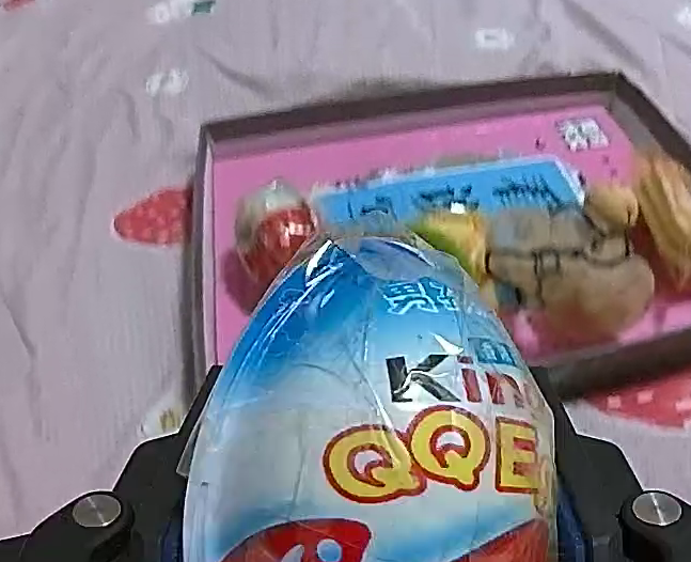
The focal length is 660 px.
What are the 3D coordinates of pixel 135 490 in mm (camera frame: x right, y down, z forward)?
(-29, 29, 84)

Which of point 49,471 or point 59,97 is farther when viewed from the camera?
point 59,97

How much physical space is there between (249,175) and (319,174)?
0.047 meters

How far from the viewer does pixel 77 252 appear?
388 mm

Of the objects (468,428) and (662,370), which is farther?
(662,370)

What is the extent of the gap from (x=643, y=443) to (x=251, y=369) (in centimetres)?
25.6

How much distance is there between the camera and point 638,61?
0.484m

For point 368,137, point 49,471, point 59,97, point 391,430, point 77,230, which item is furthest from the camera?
point 59,97

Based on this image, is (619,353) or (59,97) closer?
(619,353)

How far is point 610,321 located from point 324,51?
13.23 inches

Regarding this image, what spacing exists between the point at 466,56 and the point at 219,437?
18.83 inches

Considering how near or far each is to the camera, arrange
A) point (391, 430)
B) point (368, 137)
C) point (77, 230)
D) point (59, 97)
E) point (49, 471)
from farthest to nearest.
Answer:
point (59, 97) > point (368, 137) > point (77, 230) > point (49, 471) > point (391, 430)

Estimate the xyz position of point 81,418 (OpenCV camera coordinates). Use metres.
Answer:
(-0.131, 0.070, 0.307)

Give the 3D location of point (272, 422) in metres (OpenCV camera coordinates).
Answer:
(-0.008, 0.016, 0.075)

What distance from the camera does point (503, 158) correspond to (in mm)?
421

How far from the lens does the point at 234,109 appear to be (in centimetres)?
47.5

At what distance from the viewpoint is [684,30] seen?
520 millimetres

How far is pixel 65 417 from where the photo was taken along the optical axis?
12.09 inches

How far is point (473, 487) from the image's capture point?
70 millimetres

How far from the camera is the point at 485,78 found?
479 millimetres

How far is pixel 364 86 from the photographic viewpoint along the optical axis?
1.556ft

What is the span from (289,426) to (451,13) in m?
0.548
